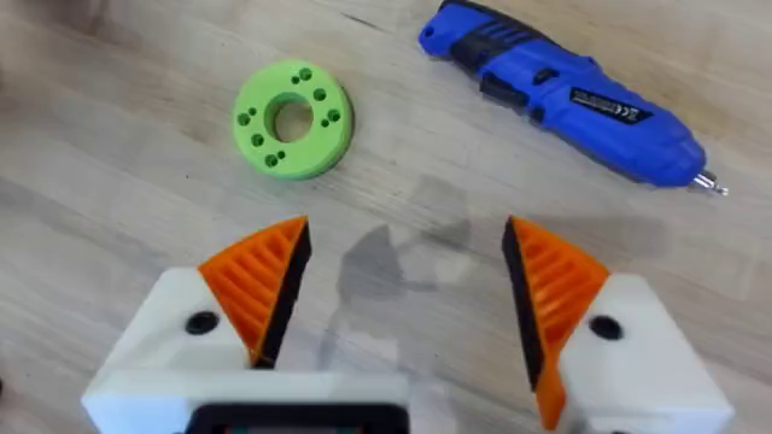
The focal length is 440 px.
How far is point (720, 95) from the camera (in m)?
0.314
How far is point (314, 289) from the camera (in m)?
0.339
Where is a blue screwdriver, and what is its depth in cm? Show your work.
Pixel: (539, 78)
Endpoints: (561, 135), (601, 68)
Span in the image = √((601 - 561)² + (135 - 68)²) = 78 px
True span ≈ 4.7 cm
Distance from the camera = focal length × true span / span in the image = 440 × 4.7 / 78 = 26.5 cm
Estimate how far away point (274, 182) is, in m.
0.347
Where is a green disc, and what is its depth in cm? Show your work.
Pixel: (293, 82)
Endpoints: (233, 119), (351, 119)
Span in the image = 351 - 233 = 118 px
True span ≈ 9.0 cm
Distance from the camera = focal length × true span / span in the image = 440 × 9.0 / 118 = 33.6 cm
